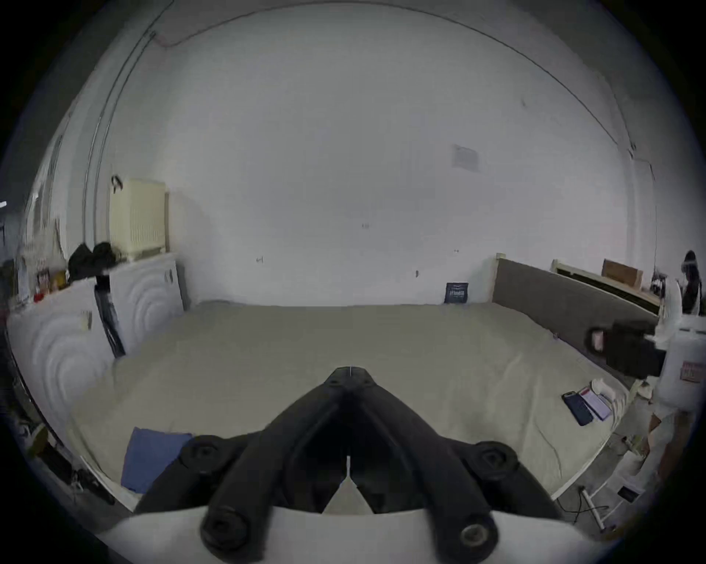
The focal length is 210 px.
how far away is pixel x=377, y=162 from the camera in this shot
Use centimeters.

Pixel x=377, y=162 sits about 108.9 centimeters away.

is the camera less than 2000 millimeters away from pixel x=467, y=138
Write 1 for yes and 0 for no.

1

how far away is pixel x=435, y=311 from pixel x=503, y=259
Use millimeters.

Approximately 619 millimeters.

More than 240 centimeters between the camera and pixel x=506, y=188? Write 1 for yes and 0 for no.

0

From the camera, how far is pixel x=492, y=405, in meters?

0.436 meters.

